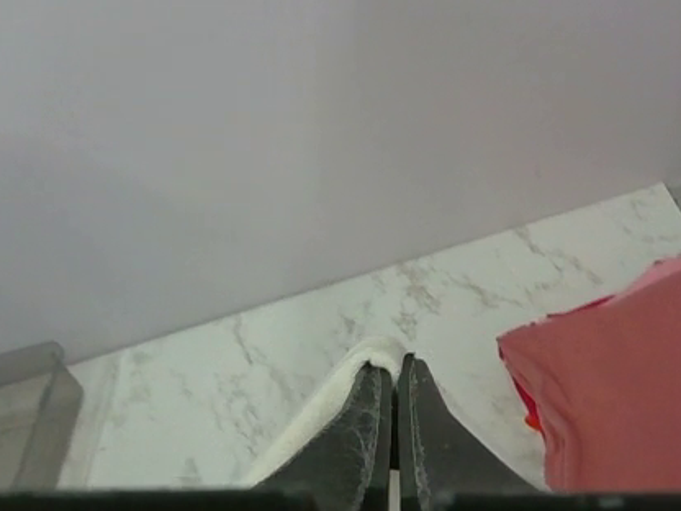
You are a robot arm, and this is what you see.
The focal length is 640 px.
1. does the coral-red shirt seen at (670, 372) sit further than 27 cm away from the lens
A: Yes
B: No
A
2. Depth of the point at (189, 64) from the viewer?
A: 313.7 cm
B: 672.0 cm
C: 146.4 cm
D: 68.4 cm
D
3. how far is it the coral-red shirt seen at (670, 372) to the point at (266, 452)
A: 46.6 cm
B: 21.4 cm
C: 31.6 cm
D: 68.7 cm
A
